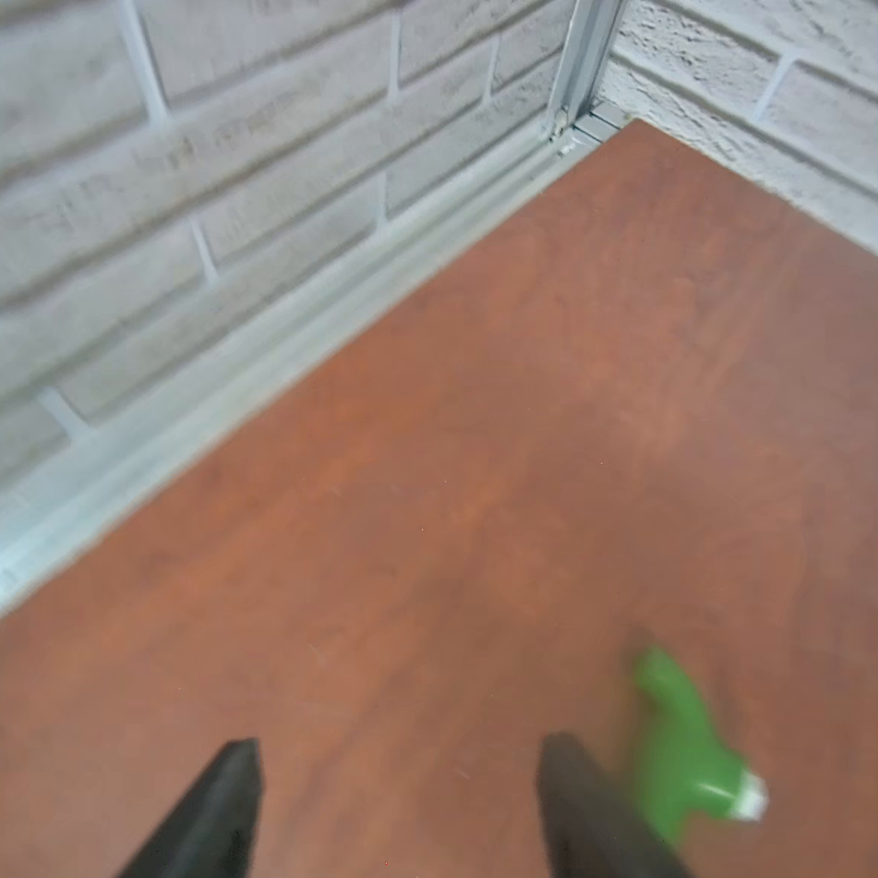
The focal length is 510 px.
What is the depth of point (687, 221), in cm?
39.8
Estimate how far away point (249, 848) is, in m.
0.09
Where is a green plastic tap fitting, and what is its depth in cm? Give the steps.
Location: (694, 774)
Edges: (634, 785), (713, 728)
Apparent size = √((713 − 634)² + (785 − 728)²) = 97 px
Real size ≈ 4.2 cm
Distance = focal length × real size ÷ apparent size = 510 × 4.2 ÷ 97 = 22.1 cm
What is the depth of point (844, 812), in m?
0.23
